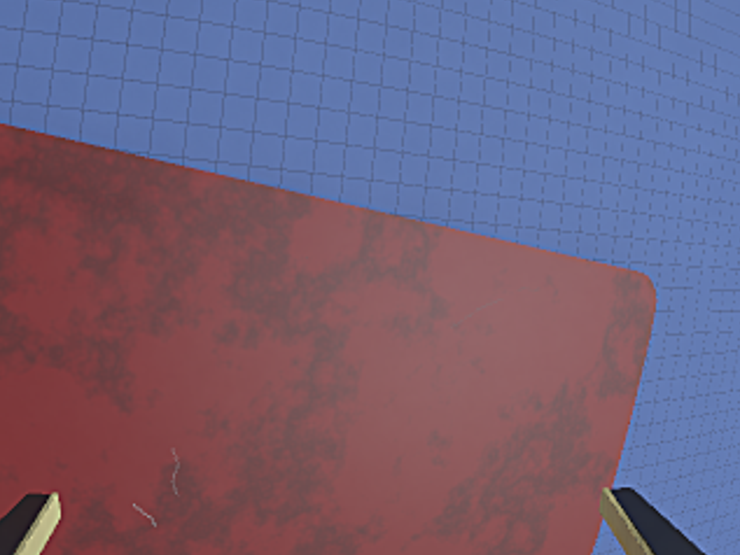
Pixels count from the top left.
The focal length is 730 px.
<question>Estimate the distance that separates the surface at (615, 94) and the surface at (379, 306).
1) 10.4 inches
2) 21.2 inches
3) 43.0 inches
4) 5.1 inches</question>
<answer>4</answer>
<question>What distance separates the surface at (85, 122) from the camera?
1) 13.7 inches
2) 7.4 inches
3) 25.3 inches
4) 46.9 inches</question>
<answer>2</answer>
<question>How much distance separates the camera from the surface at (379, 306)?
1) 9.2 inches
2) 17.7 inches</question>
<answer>1</answer>
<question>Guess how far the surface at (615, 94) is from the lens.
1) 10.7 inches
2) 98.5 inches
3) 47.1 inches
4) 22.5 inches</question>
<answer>1</answer>
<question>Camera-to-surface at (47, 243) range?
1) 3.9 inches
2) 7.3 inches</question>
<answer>2</answer>
